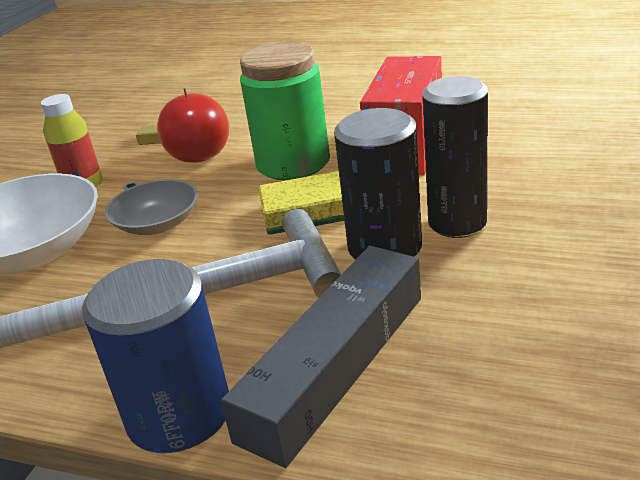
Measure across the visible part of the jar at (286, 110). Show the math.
True size ≈ 7.9 cm
Edges: (247, 116), (323, 105)
Apparent size = √((323 − 247)² + (116 − 105)²) = 77 px
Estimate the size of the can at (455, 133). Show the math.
True size ≈ 13.9 cm
Edges: (455, 76), (455, 237)
Apparent size = 237 − 76 = 161 px
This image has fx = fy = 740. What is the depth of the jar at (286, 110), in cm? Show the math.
Distance from the camera = focal length × true size ÷ apparent size = 740 × 7.9 ÷ 77 = 75.9 cm
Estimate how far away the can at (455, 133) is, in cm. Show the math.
Distance from the camera = focal length × true size ÷ apparent size = 740 × 13.9 ÷ 161 = 63.9 cm
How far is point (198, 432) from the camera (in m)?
0.479
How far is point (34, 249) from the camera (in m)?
0.647
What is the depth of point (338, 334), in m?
0.502
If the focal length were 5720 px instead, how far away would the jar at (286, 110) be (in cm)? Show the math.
Distance from the camera = focal length × true size ÷ apparent size = 5720 × 7.9 ÷ 77 = 586.9 cm
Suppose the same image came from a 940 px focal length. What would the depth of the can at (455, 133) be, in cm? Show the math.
Distance from the camera = focal length × true size ÷ apparent size = 940 × 13.9 ÷ 161 = 81.2 cm
